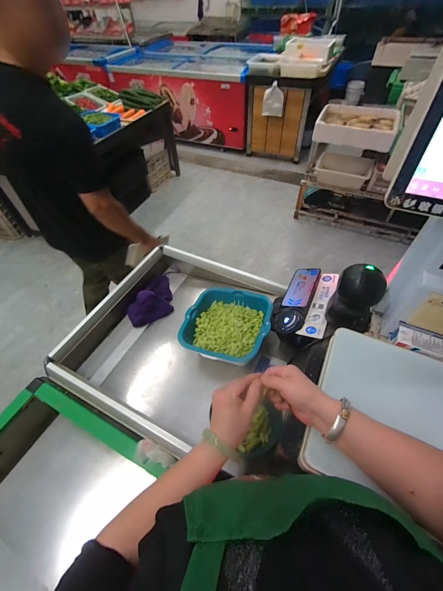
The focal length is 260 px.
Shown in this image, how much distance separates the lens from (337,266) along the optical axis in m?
2.161

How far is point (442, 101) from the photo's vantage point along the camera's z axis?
0.308m

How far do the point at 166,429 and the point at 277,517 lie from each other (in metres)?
0.414

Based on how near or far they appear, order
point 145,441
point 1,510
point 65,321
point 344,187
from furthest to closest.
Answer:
point 344,187
point 65,321
point 1,510
point 145,441

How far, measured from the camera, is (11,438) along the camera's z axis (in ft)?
2.314

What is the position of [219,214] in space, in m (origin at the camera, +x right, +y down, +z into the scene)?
(-0.020, -0.813, 2.641)

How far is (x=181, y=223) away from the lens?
99.58 inches

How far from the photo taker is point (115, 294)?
2.932 feet

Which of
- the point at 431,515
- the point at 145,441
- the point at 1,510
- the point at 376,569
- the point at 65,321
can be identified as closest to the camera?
the point at 376,569

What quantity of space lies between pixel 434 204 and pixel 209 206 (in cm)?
253.6

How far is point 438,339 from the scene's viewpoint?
0.519 metres

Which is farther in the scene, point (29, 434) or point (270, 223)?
point (270, 223)

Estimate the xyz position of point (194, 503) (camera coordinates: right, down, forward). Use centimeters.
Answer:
(-2.8, 21.7, 27.5)

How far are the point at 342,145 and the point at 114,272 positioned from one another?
2.035 m

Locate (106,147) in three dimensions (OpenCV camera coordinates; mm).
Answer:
(-945, -1212, 2164)

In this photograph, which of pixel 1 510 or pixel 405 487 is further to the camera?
pixel 1 510

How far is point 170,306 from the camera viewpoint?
0.905m

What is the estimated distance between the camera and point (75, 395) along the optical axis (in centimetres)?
69.6

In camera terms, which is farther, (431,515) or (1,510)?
(1,510)

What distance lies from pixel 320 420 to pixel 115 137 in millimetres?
2628

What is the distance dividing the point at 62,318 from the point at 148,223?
43.49 inches

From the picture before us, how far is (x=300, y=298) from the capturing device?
716 millimetres

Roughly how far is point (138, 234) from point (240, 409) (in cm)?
86.2
